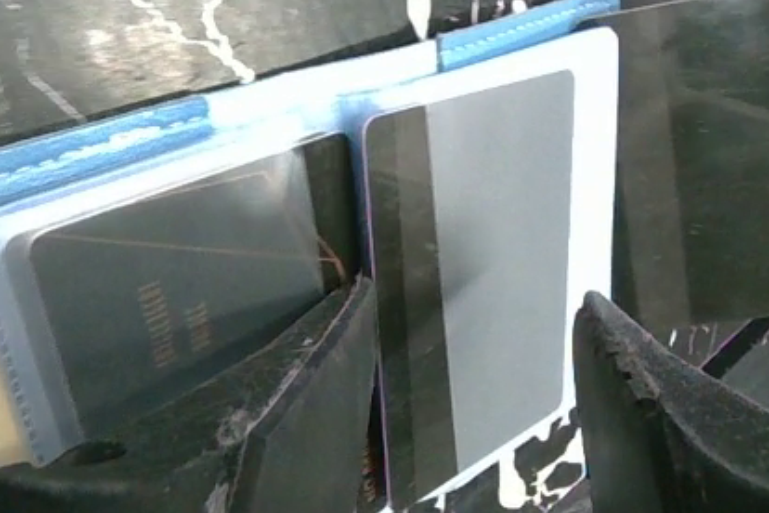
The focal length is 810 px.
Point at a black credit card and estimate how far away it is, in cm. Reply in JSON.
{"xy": [179, 276], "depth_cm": 12.4}
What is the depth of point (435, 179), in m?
0.15
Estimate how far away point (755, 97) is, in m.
0.18
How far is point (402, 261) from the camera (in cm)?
15.3
